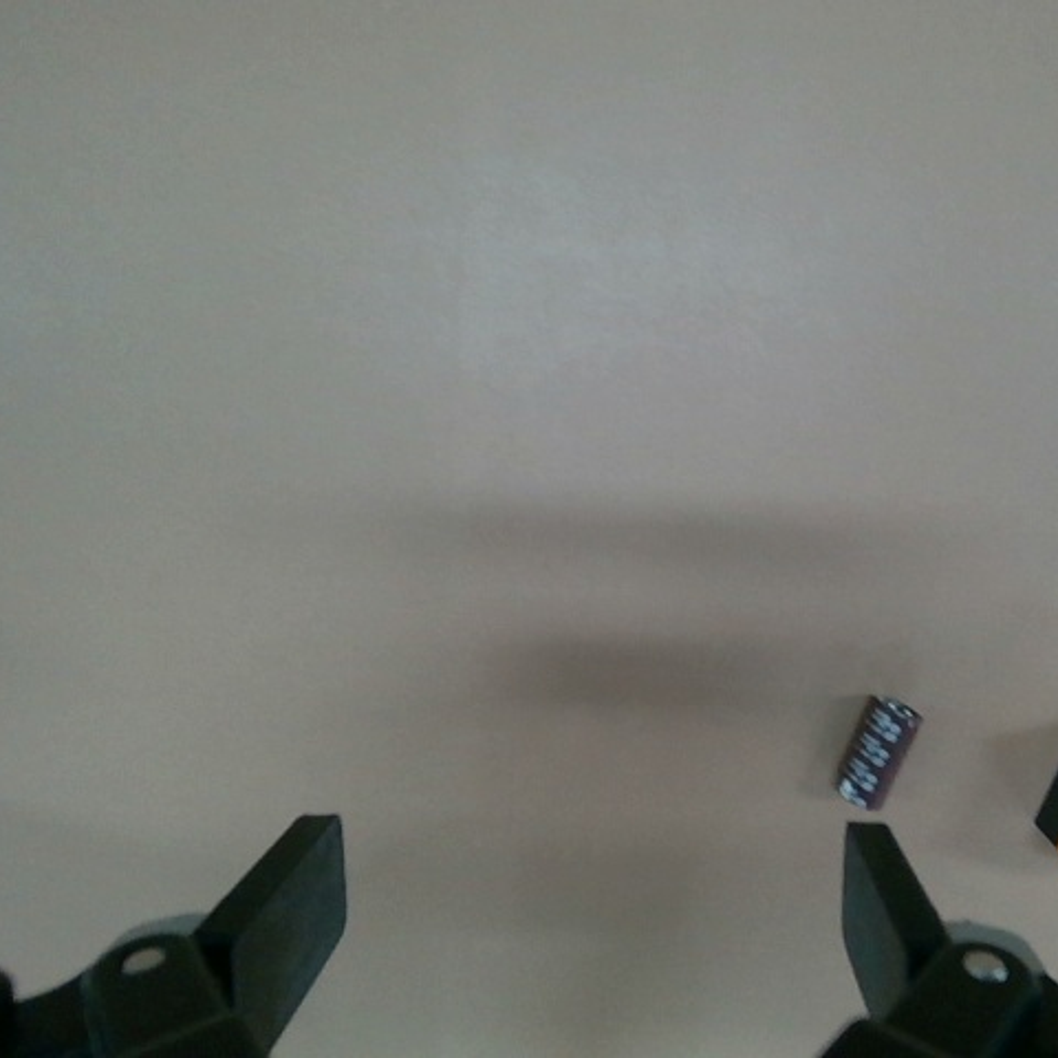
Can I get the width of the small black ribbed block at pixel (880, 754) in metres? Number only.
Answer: 0.03
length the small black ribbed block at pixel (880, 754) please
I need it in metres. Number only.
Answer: 0.06
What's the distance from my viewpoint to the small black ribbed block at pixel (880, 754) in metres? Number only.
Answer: 0.49
